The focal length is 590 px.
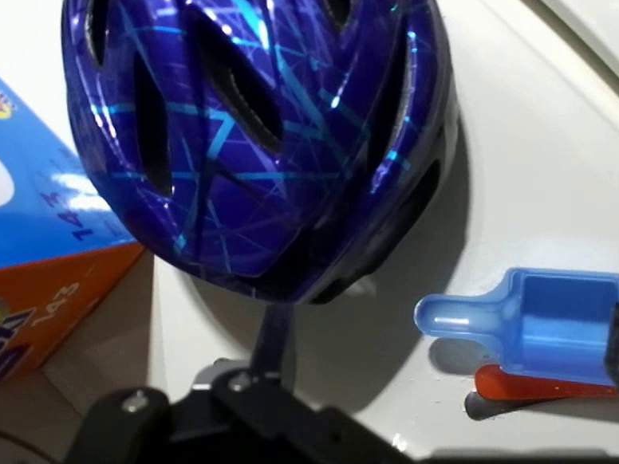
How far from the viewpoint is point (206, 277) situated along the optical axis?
28.9cm

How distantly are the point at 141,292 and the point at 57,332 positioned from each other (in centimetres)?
6.6

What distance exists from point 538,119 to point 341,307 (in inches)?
6.88

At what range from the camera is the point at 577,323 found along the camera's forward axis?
35.2 centimetres

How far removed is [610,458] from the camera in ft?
0.30

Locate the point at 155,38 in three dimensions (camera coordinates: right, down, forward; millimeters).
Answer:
(-62, -79, 246)

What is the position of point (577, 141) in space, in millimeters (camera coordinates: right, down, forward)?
(162, -55, 348)

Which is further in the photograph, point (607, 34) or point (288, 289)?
point (607, 34)

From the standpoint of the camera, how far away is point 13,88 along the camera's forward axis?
0.46 meters

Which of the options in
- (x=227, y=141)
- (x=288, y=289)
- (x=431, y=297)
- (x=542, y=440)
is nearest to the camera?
(x=227, y=141)

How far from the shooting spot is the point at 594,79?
365 mm

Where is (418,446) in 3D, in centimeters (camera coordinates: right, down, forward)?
(7.5, 14.7, 39.2)

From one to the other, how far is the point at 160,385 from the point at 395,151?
28.5 centimetres

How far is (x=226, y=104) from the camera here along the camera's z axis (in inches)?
9.95

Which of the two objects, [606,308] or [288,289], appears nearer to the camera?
[288,289]

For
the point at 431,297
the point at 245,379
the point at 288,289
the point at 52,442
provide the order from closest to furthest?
the point at 245,379 < the point at 288,289 < the point at 431,297 < the point at 52,442

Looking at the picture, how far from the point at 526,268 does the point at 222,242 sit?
174mm

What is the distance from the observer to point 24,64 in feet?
1.50

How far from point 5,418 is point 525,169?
417 millimetres

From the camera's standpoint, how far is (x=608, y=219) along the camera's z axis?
344mm

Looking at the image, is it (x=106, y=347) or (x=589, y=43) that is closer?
(x=589, y=43)

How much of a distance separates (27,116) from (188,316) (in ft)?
0.61

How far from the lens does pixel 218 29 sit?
0.25 meters
